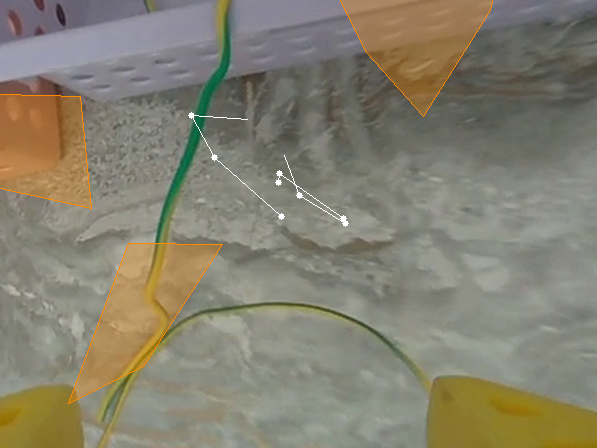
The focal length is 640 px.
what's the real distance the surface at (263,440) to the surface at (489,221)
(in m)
I'd say 0.110 metres.

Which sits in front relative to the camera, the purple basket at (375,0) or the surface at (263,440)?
That's the purple basket at (375,0).

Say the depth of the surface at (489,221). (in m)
Roughly 0.224 metres.

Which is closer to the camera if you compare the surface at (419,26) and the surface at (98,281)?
That would be the surface at (419,26).

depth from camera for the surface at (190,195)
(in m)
I'd estimate 0.238 metres.

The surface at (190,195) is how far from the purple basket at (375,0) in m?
It's about 0.114 metres.

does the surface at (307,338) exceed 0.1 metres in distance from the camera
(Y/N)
Y.

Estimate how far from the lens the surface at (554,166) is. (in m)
About 0.223 metres from the camera.

